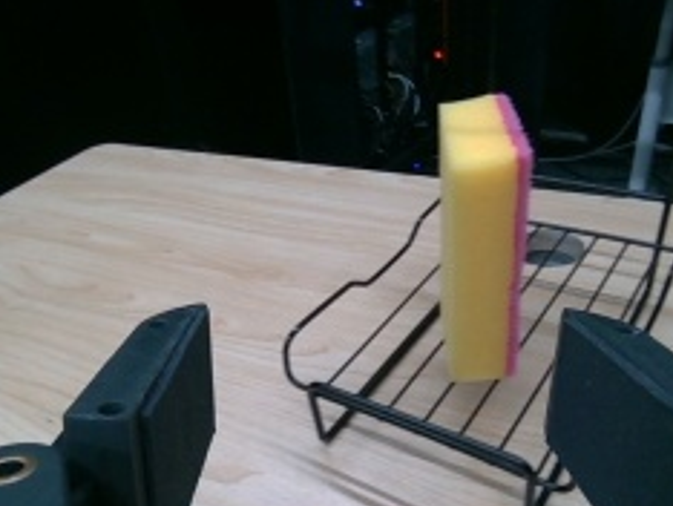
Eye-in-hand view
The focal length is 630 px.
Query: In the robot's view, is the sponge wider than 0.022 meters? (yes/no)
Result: Yes
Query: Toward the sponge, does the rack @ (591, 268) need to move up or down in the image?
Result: up
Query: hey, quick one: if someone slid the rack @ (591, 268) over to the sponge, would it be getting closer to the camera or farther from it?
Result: closer
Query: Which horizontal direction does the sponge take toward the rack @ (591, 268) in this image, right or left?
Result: right
